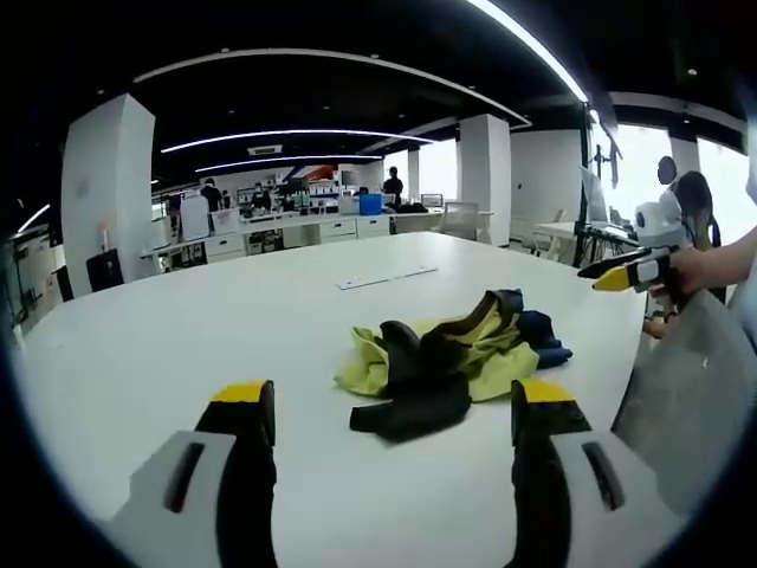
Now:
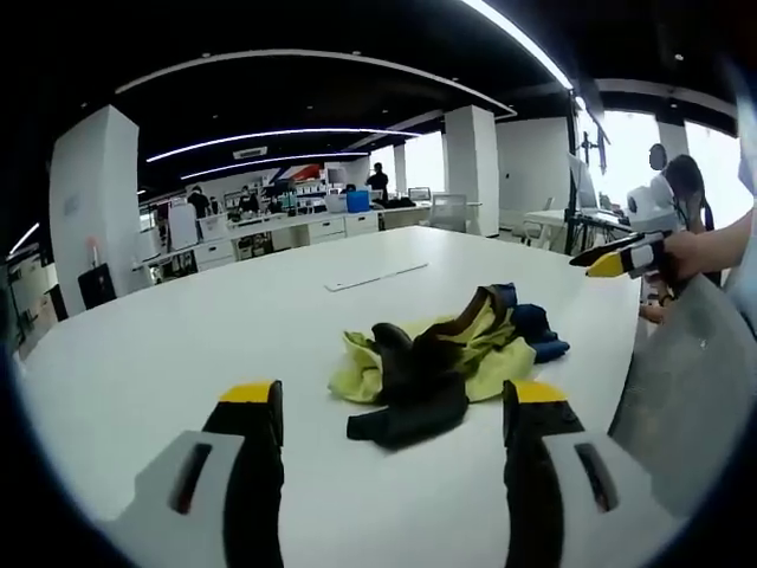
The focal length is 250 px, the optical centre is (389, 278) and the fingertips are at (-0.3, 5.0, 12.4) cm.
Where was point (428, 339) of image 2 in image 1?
[435, 337]
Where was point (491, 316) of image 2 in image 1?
[497, 320]
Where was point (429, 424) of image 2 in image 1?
[432, 420]
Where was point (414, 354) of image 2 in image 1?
[421, 352]
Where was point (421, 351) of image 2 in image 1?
[427, 349]
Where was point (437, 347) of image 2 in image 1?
[443, 346]
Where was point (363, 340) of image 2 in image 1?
[371, 336]
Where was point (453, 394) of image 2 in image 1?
[456, 393]
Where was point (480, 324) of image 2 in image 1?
[486, 327]
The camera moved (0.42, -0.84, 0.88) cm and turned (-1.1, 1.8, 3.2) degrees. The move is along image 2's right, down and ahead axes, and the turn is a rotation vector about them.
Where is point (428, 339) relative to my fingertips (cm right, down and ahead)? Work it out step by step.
In image 1: (435, 337)
Lens distortion: too large to triangulate
Estimated depth: about 25.5 cm
Right of the camera = (x - centre x) * depth / focal length = (428 - 389) * 25.5 / 250 = 4.0 cm
Down from the camera = (y - centre y) * depth / focal length = (339 - 278) * 25.5 / 250 = 6.2 cm
From the fingertips = (right, down, depth) - fingertips = (4.0, 6.2, 25.5) - (-0.3, 5.0, 12.4) = (4.3, 1.2, 13.1) cm
Is that point where the fingertips would close? no
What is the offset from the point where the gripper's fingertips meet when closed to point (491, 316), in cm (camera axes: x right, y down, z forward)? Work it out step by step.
In image 1: (497, 320)
Lens distortion: small
With the camera's turn undone = (497, 320) rotated by (1.1, -1.8, -3.2) degrees = (490, 309)
Parallax in y = 309 - 316 = -7 px, too small to triangulate
Estimated depth: about 29.9 cm
Right of the camera: about 13.0 cm
Down from the camera: about 4.9 cm
From the fingertips = (right, down, depth) - fingertips = (13.0, 4.9, 29.9) - (-0.3, 5.0, 12.4) = (13.3, -0.1, 17.5) cm
Is that point where the fingertips would close? no
